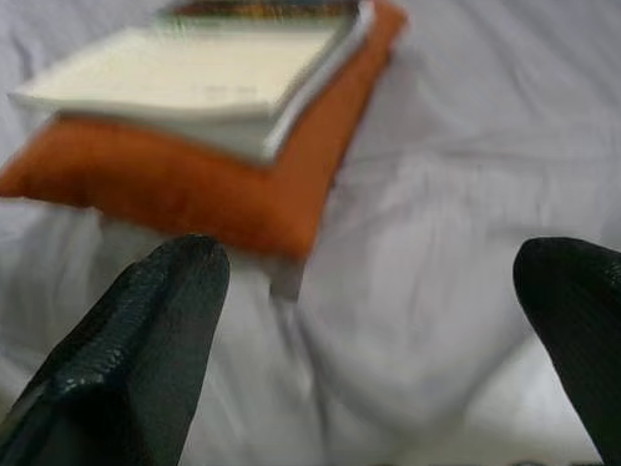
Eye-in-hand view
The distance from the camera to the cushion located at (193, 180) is 33 cm.
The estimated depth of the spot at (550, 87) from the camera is 62 cm.
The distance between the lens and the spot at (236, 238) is 33 cm.
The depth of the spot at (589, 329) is 7 cm.
